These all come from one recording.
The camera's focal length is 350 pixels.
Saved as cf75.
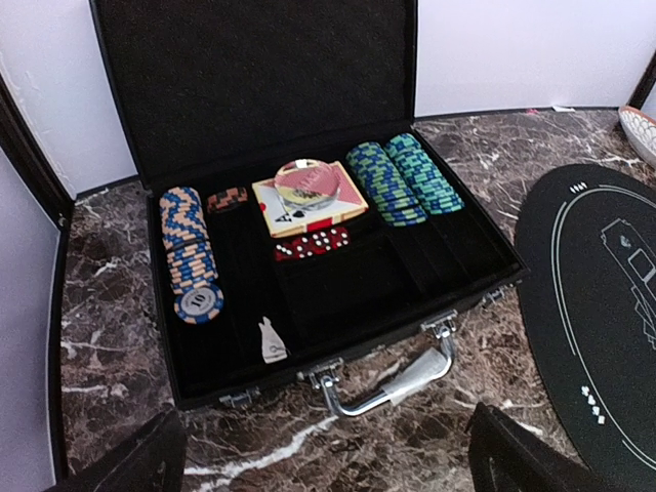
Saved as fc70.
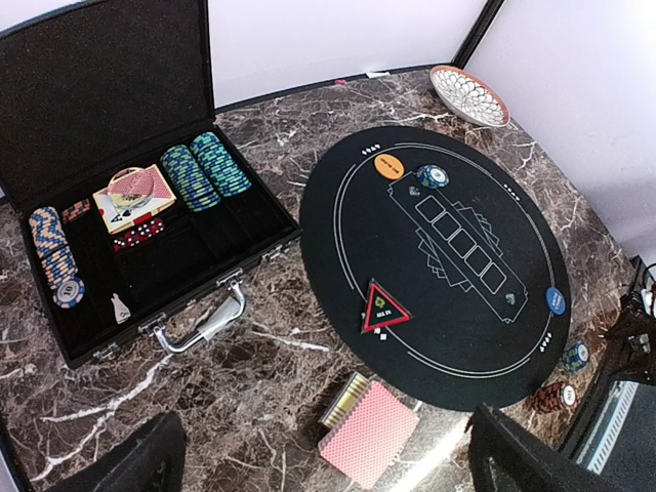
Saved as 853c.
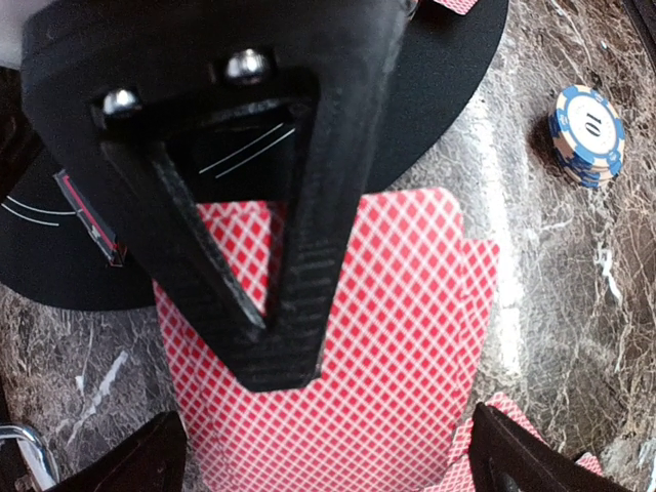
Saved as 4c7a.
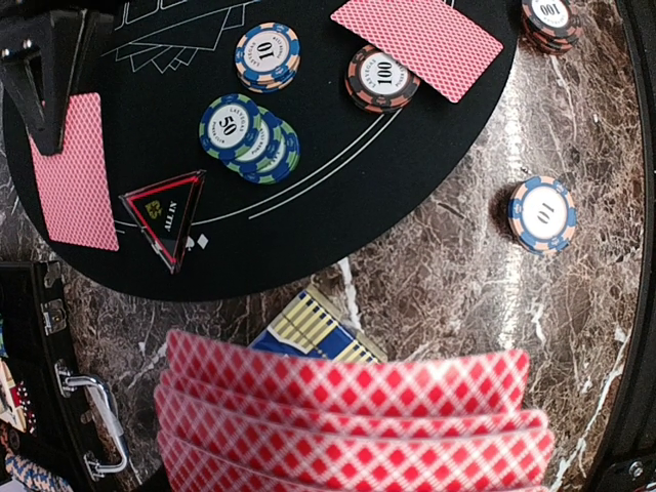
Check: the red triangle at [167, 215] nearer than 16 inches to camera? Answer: yes
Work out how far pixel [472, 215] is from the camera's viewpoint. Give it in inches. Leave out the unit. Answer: 7.4
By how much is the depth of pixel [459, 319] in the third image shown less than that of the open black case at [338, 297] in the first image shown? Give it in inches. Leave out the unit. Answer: 8.0
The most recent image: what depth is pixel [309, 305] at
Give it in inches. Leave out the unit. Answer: 7.5
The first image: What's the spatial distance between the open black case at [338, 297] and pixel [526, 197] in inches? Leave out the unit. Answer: 10.3
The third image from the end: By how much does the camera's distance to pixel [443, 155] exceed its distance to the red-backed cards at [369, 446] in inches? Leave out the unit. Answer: 11.3
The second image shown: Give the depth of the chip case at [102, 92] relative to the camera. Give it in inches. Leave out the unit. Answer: 12.7
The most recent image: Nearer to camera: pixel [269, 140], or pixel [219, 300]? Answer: pixel [269, 140]
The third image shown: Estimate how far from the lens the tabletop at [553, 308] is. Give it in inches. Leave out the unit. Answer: 5.1
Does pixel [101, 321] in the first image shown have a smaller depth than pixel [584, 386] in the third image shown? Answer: no
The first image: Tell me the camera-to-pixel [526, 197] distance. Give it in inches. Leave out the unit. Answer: 14.3
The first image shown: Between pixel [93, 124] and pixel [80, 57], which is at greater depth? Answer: pixel [93, 124]
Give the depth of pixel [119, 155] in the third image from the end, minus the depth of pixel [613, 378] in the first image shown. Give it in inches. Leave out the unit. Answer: 6.1
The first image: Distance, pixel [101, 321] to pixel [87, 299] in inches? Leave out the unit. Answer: 1.3
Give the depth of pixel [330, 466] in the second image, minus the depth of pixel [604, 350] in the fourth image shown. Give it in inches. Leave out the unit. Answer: 5.3
